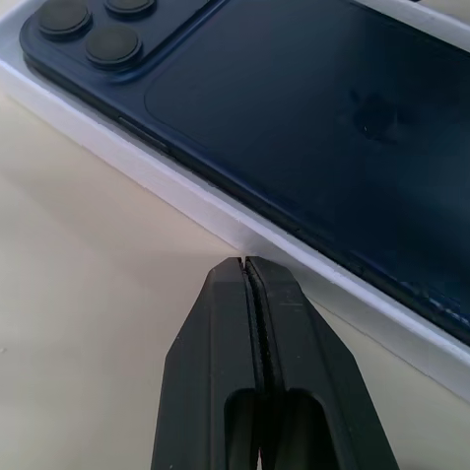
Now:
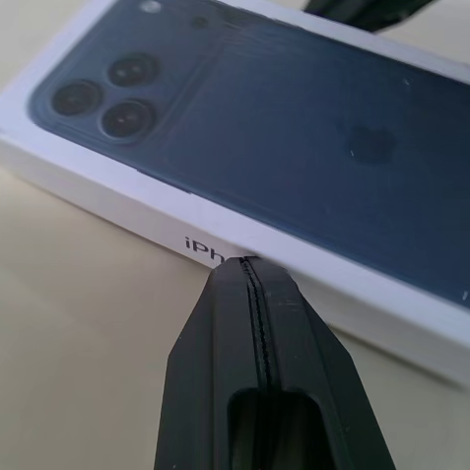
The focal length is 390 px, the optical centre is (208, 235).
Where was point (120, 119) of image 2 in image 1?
moved
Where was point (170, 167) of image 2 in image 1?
moved
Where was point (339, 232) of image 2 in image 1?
moved
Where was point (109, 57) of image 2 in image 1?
out of view
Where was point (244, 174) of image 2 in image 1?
moved
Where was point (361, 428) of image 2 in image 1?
on the gripper
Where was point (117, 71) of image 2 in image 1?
moved
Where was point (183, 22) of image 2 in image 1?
out of view
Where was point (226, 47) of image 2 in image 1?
out of view
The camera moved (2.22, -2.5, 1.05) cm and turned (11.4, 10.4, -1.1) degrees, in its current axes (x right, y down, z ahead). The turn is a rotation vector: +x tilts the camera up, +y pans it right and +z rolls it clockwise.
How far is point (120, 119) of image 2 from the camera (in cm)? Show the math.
In image 1: it moved, so can't triangulate
Depth by eye ≈ 10.8 cm
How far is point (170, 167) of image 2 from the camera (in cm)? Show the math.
In image 1: it moved, so can't triangulate
Depth by eye ≈ 10.1 cm
